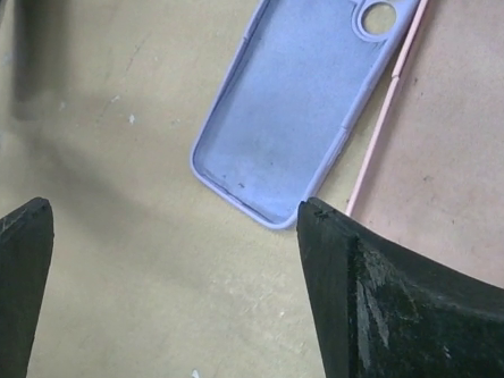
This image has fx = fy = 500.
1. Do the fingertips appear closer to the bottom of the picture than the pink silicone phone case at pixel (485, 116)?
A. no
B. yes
B.
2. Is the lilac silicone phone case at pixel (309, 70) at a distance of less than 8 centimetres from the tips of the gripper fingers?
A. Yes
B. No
B.
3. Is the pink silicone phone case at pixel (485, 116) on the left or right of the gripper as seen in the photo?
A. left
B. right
B.
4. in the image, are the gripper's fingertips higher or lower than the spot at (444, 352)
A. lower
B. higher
B.
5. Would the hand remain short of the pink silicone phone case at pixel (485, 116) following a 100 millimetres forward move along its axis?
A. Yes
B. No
B.
